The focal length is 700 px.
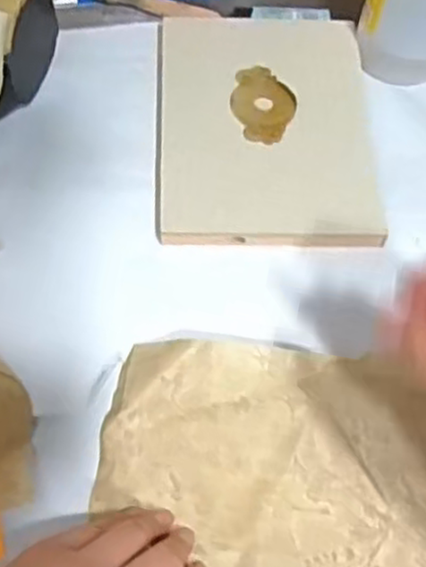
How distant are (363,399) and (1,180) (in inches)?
11.15

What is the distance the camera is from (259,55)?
0.55 metres

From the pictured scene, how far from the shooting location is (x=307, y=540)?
38.7cm

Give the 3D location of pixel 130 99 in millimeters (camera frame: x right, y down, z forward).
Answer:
(-63, -138, 540)

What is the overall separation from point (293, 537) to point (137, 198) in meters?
0.25

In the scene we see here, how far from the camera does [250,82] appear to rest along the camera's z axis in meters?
0.54

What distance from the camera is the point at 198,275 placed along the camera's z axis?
18.59 inches

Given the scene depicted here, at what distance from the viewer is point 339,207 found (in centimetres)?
48.8

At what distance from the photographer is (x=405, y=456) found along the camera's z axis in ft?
1.35

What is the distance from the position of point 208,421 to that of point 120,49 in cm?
31.3

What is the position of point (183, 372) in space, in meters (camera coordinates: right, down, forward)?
(-0.018, 0.054, 0.421)

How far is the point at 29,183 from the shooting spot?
491 mm

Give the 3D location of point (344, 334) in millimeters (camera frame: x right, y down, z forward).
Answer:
(83, 33, 450)

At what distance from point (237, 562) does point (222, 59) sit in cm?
36.5

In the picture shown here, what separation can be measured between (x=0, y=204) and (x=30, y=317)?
8.5cm

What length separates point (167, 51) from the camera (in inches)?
21.77

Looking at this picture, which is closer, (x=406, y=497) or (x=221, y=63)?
(x=406, y=497)

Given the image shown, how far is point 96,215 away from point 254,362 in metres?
0.16

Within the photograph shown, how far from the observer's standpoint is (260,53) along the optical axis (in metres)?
0.55

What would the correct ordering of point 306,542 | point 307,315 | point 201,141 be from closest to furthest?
point 306,542 → point 307,315 → point 201,141

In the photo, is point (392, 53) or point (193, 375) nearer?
point (193, 375)

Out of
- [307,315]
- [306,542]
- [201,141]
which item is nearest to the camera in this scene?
[306,542]

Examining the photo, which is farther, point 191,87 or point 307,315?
point 191,87
